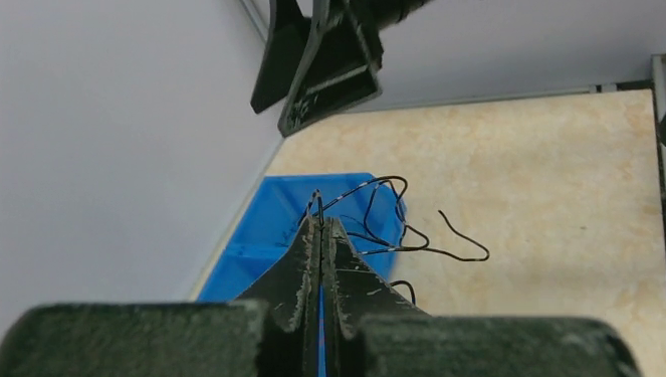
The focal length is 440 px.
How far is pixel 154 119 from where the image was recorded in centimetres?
76.4

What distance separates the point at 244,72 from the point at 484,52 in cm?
50.5

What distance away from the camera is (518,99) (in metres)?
0.82

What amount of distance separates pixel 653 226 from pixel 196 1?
0.84 meters

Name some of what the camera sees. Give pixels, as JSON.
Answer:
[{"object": "thin black cable", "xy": [397, 233]}]

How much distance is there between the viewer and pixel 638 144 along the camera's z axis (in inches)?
25.09

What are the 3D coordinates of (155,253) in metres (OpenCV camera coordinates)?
(-0.321, 0.117, 0.777)

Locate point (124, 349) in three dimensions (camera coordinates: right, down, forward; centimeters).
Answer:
(-1.7, 1.3, 3.4)

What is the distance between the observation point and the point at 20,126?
1.927 feet

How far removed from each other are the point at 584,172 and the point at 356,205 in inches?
13.53

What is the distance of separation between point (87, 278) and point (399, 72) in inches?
28.02

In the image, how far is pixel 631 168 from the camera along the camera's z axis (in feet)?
2.02

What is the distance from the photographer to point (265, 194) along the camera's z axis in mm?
743

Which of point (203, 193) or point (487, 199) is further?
point (203, 193)

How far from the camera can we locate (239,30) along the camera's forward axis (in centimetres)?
93.3

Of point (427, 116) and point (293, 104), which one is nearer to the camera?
point (293, 104)

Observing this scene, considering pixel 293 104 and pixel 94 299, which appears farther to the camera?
pixel 94 299

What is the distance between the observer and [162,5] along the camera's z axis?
768mm
